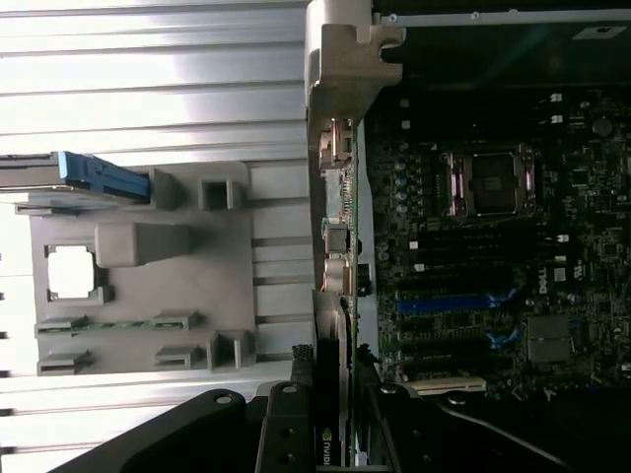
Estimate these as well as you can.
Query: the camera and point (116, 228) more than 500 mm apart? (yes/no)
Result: No.
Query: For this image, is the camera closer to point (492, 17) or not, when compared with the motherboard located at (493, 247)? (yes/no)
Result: Yes.
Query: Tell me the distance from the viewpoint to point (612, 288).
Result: 393 mm.
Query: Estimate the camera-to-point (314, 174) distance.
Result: 381 mm.
